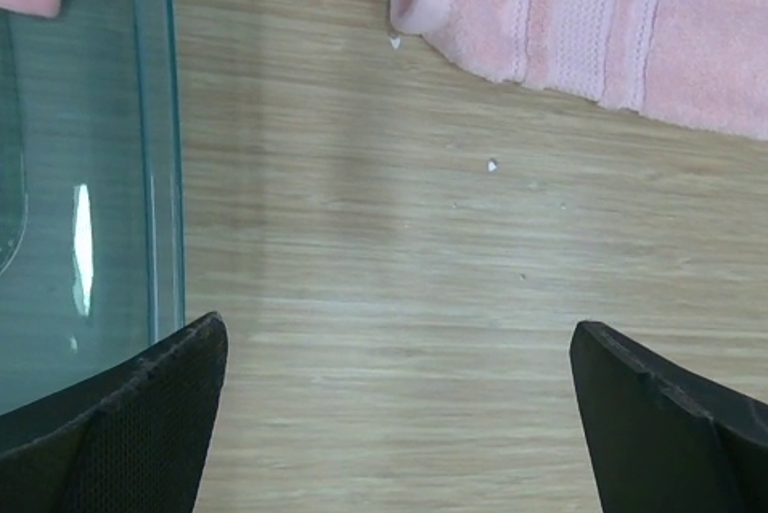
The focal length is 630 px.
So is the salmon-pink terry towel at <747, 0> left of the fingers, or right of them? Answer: right
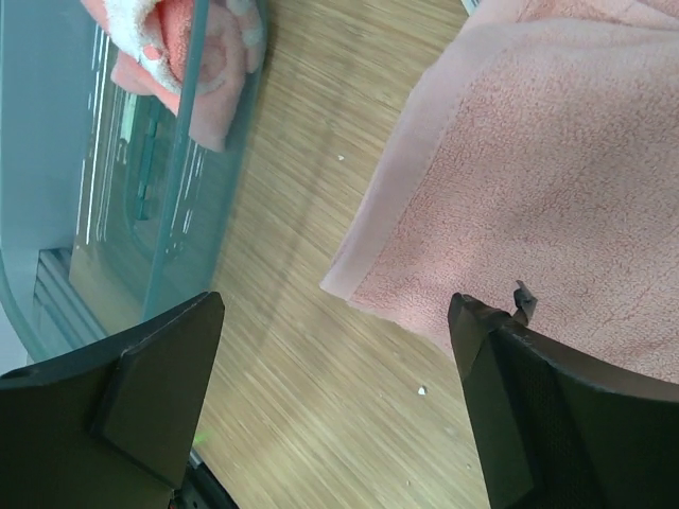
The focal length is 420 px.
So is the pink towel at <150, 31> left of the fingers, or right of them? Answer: left
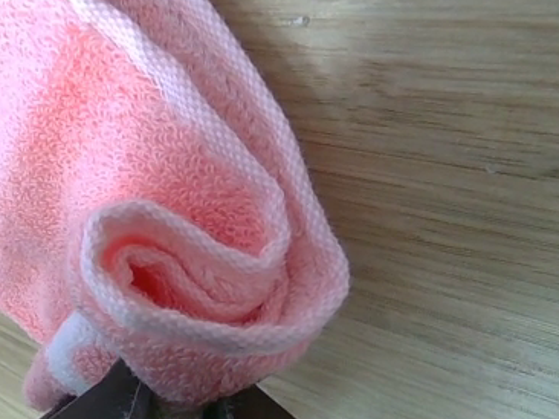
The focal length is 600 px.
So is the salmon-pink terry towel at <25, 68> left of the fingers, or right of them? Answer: left
